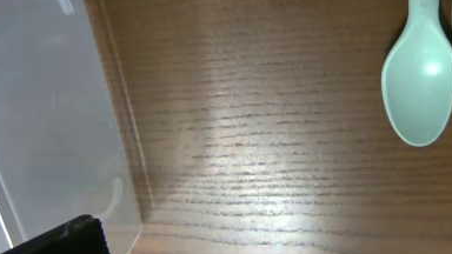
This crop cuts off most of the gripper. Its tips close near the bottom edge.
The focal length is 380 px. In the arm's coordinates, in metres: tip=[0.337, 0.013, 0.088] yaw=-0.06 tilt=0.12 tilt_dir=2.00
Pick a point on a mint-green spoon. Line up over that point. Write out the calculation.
Mint-green spoon: at (420, 67)
Going straight down, the gripper lands at: (295, 118)
Error right in the picture: about 0.055 m
Error up in the picture: about 0.029 m
Picture right, in the arm's axes = (cos(yaw), sin(yaw)) = (cos(-0.06), sin(-0.06)) = (0.998, -0.060)
Picture up, in the arm's axes = (-sin(yaw), cos(yaw)) = (0.060, 0.998)
Move = error right * picture right + error up * picture up = 0.055 * (0.998, -0.060) + 0.029 * (0.060, 0.998) = (0.057, 0.026) m
New position = tip + move = (0.337, 0.013) + (0.057, 0.026) = (0.394, 0.039) m
Length of the move = sqrt(0.057^2 + 0.026^2) = 0.063 m
Lined up to begin with (within 0.02 m)? 0.063 >= 0.02, so no
